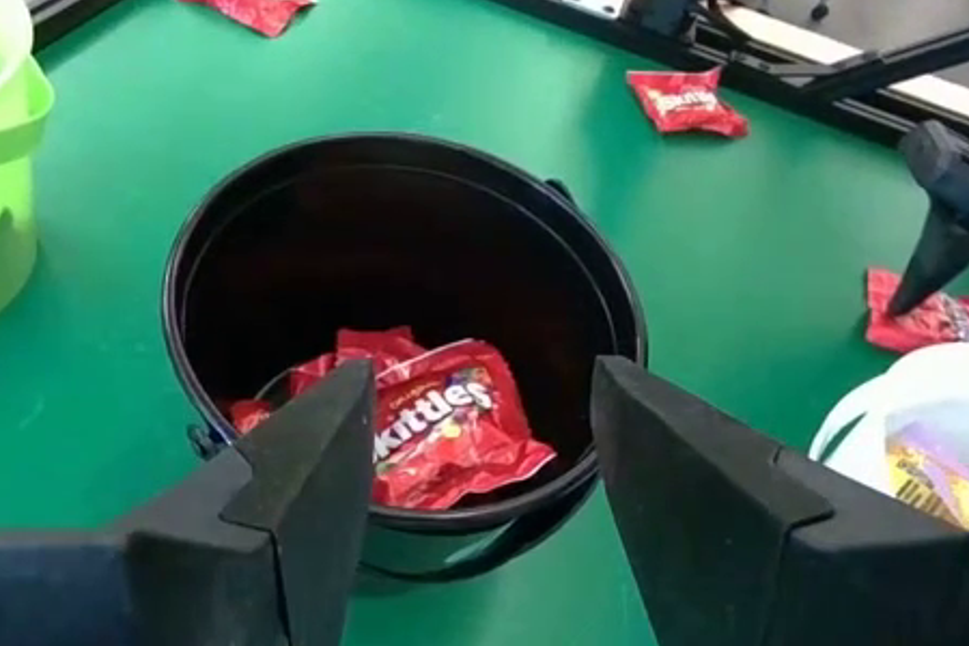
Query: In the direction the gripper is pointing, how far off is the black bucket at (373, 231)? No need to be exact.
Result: 0.17 m
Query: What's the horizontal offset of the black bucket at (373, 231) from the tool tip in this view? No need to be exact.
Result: 0.03 m left
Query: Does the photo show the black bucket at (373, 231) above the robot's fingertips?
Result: yes
